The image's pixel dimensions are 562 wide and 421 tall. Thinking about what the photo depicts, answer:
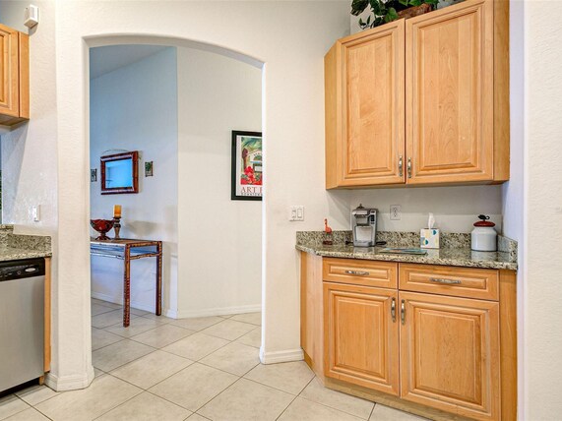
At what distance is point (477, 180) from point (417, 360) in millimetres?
1098

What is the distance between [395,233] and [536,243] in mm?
1025

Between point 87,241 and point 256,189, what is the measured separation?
1.94 metres

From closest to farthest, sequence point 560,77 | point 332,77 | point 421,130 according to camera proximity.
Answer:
point 560,77 → point 421,130 → point 332,77

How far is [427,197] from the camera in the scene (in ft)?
7.57

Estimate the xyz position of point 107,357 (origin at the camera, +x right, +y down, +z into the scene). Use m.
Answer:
(-1.37, 1.16, 2.39)

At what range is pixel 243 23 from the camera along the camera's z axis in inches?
91.5

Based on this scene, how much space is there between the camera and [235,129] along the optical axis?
11.7 ft

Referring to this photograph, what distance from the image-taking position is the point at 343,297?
195 centimetres

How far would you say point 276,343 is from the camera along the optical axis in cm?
237

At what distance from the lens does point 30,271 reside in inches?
75.6

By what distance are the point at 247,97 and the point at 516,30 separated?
2609 millimetres

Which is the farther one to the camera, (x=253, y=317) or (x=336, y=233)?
(x=253, y=317)

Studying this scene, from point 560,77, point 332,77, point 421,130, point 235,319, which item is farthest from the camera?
point 235,319

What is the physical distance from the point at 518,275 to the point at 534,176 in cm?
48

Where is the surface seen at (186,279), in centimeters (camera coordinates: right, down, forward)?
(-103, 76, 333)

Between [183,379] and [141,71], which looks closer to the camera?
[183,379]

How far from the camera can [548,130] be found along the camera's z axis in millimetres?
1404

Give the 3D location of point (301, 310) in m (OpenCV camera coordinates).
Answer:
(0.16, 0.78, 2.42)

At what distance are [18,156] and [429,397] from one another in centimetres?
310

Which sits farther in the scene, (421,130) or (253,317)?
(253,317)

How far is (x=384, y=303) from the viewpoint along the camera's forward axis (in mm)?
1817

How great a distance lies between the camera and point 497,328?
5.07 feet
